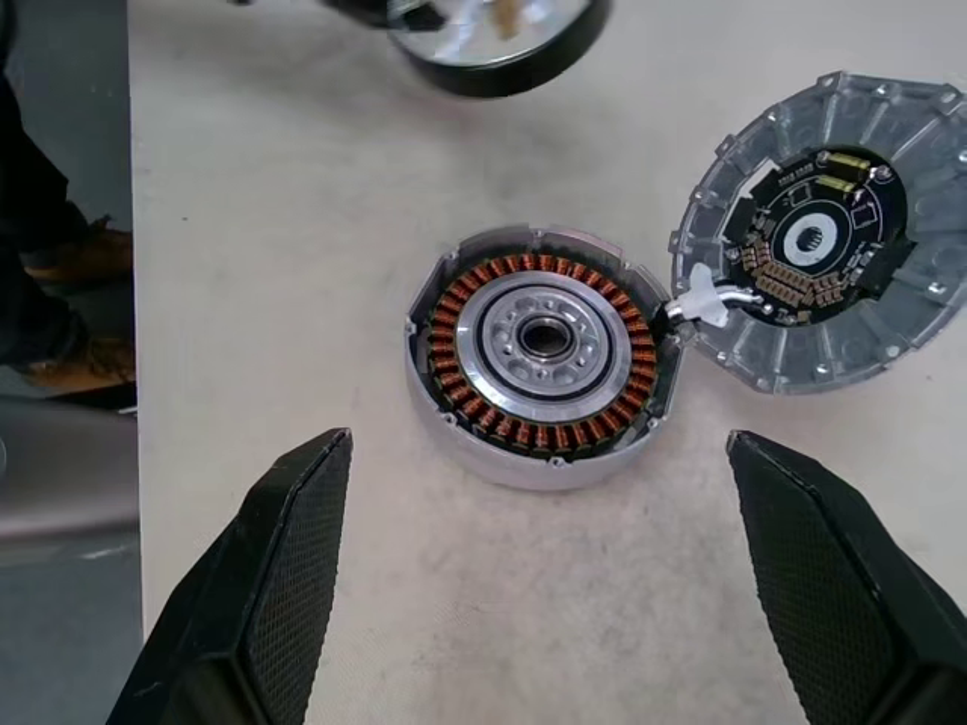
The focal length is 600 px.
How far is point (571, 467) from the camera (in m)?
0.172
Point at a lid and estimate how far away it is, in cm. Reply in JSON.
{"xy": [827, 210], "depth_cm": 16.4}
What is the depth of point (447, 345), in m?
0.190
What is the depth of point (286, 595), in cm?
7.3
